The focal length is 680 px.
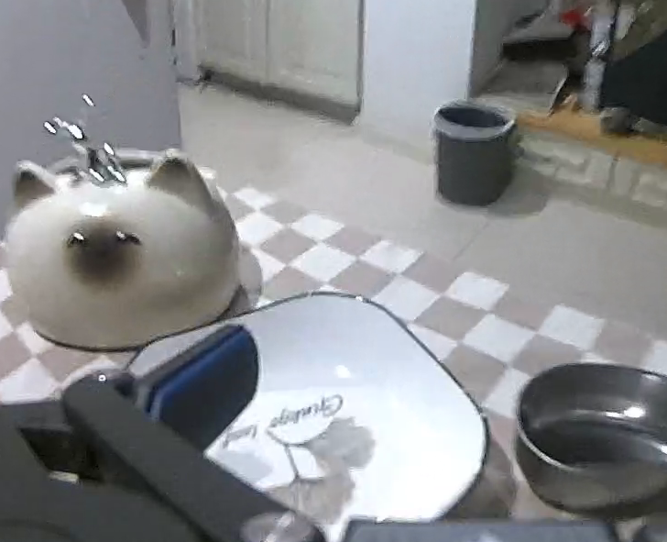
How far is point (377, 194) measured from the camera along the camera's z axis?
2219mm

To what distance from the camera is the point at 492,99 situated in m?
2.177

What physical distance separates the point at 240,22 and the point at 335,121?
1.960ft

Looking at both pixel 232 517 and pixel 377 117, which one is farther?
pixel 377 117

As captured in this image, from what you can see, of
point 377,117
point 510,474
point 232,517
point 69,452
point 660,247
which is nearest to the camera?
point 232,517

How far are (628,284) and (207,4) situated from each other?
2069 millimetres

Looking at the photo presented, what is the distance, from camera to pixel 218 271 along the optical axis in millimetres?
455

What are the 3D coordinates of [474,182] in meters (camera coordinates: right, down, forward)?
(0.428, -0.268, 2.037)

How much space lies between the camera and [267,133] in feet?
8.662

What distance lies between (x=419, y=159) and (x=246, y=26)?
94.0 centimetres

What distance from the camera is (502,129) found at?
1.960 metres

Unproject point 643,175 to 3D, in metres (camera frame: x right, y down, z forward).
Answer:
(0.927, -0.277, 1.881)

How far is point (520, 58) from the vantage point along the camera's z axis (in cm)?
220.2

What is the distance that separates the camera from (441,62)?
2.148m

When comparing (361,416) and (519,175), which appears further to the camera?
(519,175)

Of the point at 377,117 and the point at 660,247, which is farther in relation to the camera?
the point at 377,117

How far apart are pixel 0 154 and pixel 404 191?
1.472 metres

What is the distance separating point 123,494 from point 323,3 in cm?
250.9

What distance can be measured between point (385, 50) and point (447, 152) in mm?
498

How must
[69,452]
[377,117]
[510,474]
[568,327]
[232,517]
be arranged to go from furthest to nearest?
[377,117]
[568,327]
[510,474]
[69,452]
[232,517]

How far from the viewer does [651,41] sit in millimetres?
1762

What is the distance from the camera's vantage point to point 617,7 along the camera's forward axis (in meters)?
1.842

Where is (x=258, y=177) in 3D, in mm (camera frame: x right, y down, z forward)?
(-263, -317, 2344)
